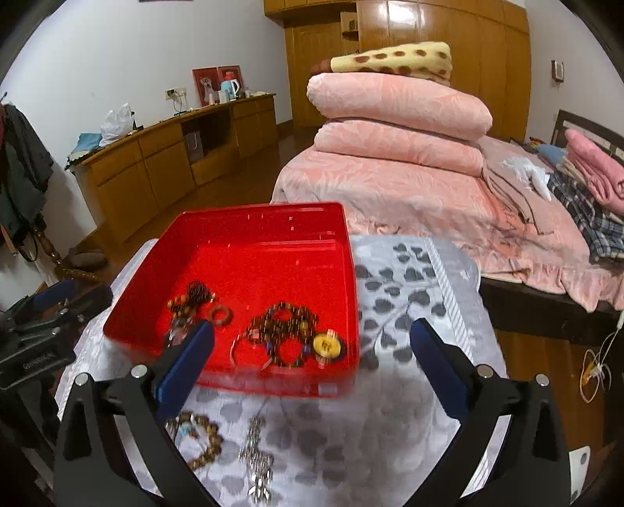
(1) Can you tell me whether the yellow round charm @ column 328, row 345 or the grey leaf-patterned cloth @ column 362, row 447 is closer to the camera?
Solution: The grey leaf-patterned cloth.
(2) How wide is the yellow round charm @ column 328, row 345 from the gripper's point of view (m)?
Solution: Approximately 0.026 m.
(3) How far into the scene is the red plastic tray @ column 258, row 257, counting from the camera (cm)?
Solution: Approximately 33.6 cm.
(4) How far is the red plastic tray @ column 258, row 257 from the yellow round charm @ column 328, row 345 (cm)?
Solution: Approximately 17.1 cm.
